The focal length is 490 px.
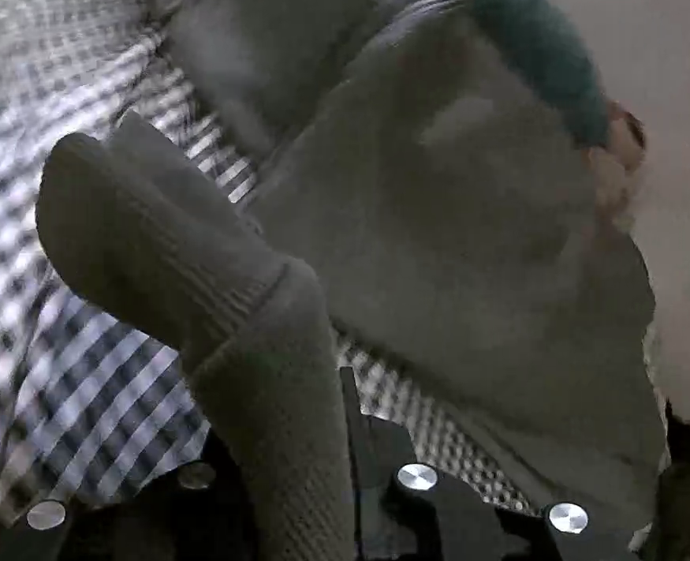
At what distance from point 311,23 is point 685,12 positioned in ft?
3.263

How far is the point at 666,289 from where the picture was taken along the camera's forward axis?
982mm

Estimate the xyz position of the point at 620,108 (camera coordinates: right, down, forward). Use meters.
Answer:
(0.569, -0.345, 0.837)

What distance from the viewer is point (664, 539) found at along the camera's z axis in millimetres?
427

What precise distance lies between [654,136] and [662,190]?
12.3cm

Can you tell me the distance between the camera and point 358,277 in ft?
0.889

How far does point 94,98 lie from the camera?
233mm

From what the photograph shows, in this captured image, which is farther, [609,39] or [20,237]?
[609,39]

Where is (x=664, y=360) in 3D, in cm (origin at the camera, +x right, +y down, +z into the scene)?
(81.7, 20.7, 103.5)

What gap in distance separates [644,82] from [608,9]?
17.5 centimetres

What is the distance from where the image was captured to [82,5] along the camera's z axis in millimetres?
254

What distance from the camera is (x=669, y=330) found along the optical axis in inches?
39.71

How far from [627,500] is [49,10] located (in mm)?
631

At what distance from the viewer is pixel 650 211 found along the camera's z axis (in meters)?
0.937

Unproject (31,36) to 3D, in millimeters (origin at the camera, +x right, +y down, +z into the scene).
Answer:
(-182, -144, 216)

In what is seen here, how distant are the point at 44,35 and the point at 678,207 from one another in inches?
45.94

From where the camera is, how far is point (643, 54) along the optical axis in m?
0.818

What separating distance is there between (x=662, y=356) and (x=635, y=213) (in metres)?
0.379

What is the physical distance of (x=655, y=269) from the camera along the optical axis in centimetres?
97.6
